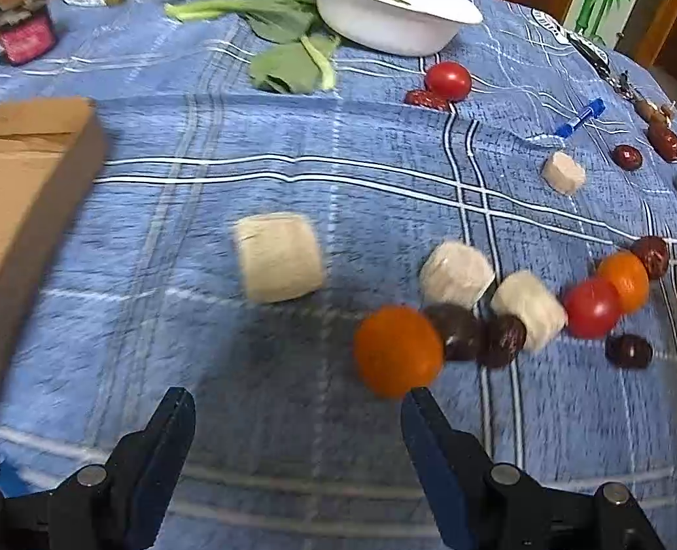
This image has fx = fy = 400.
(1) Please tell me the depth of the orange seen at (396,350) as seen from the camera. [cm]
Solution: The camera is 13.3 centimetres from the orange seen at (396,350).
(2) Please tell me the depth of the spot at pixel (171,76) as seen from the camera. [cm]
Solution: The camera is 24.4 centimetres from the spot at pixel (171,76).
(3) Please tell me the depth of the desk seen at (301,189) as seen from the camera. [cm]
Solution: The camera is 19.6 centimetres from the desk seen at (301,189).
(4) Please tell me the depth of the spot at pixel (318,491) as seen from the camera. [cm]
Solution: The camera is 12.7 centimetres from the spot at pixel (318,491).
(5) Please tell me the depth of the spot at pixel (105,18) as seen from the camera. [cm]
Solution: The camera is 30.7 centimetres from the spot at pixel (105,18).
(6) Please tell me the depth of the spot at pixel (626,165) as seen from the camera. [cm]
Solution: The camera is 26.0 centimetres from the spot at pixel (626,165).
